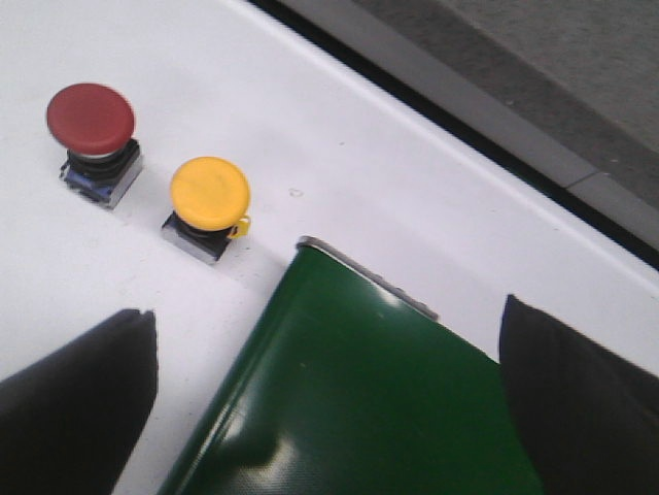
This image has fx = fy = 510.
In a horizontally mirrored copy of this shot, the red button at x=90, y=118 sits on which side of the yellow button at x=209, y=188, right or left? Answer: right
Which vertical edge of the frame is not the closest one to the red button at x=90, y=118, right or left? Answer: right
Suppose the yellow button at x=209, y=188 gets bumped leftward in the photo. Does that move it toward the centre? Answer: no
